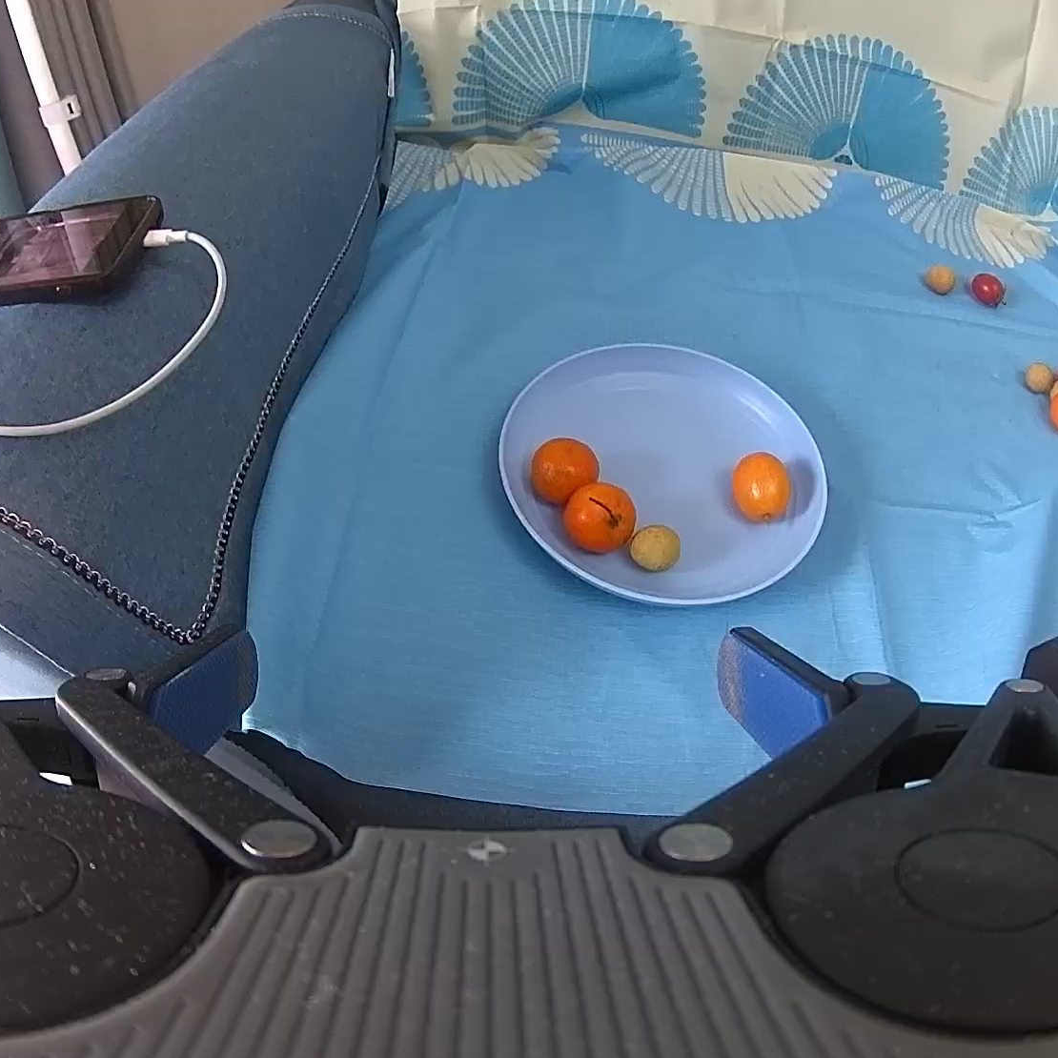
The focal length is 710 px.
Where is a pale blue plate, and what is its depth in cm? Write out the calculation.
Position in the image: (665, 376)
Edges: (501, 430), (822, 519)
Span in the image = sqrt((822 - 501)^2 + (519 - 430)^2) = 333 px
True span: about 19.7 cm
Distance = focal length * true span / span in the image = 710 * 19.7 / 333 = 42.0 cm
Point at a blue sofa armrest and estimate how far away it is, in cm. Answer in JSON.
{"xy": [131, 358], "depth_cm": 29.3}
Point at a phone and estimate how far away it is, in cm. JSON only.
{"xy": [34, 254], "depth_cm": 30.2}
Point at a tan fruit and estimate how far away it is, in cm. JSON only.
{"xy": [938, 280], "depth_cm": 53.9}
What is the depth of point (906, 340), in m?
0.506
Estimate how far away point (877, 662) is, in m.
0.336
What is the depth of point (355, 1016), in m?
0.039
